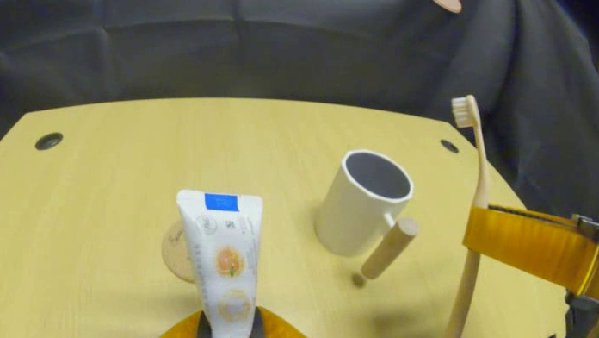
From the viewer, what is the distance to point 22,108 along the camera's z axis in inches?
19.04

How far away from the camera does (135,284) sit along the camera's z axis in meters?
0.216

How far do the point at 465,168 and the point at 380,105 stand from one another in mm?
345

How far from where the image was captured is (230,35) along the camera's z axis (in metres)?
0.615

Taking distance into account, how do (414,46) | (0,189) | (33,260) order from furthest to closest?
(414,46) > (0,189) > (33,260)

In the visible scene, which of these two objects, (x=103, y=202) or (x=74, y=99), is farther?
(x=74, y=99)

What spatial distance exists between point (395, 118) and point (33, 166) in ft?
2.867

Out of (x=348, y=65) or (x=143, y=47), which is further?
(x=348, y=65)

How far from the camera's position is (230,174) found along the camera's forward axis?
397 mm

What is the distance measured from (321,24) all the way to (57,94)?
0.751 meters

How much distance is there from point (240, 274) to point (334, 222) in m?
0.210

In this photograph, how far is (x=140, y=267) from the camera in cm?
23.4

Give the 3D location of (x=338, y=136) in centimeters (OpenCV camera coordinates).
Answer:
(8.5, -7.8, 58.3)

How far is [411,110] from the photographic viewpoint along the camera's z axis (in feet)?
2.856

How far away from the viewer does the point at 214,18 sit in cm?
57.5

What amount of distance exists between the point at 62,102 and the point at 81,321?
0.706 metres

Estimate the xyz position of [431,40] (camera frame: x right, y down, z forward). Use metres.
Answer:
(0.436, -0.453, 0.703)

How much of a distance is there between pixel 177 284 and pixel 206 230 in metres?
0.181

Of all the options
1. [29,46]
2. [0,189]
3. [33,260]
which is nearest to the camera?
[33,260]

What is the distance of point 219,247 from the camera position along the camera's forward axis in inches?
4.22

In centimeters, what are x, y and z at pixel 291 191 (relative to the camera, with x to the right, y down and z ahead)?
(-1.1, 3.7, 39.8)

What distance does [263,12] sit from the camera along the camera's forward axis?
59.8 cm
